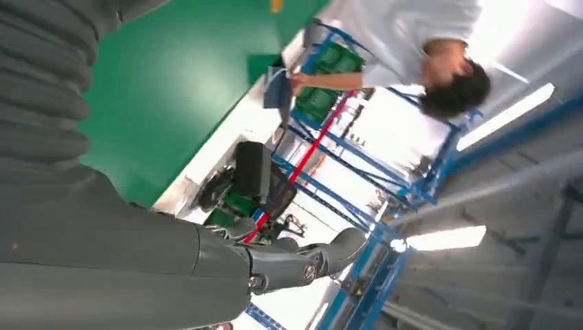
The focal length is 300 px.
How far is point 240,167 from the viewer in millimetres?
1116

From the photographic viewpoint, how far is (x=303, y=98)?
10.107 ft
